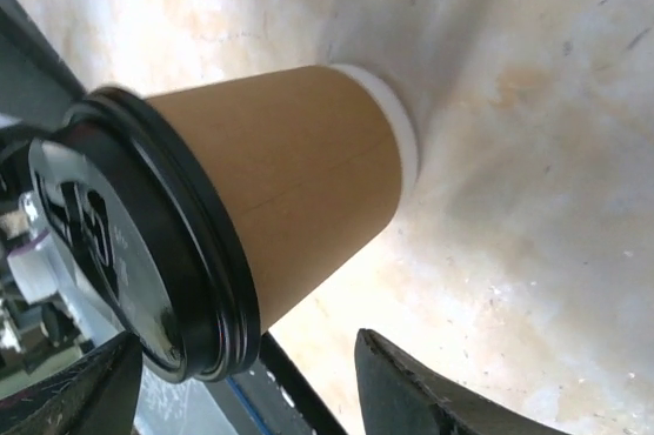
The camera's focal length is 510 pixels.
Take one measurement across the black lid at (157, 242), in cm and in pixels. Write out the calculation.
True span ≈ 7.9 cm
Endpoints: (69, 113), (244, 368)
Apparent span = √((244 - 69)² + (368 - 113)²) = 309 px
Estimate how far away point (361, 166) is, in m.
0.149
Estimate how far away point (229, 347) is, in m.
0.124
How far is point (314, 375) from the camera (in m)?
0.294
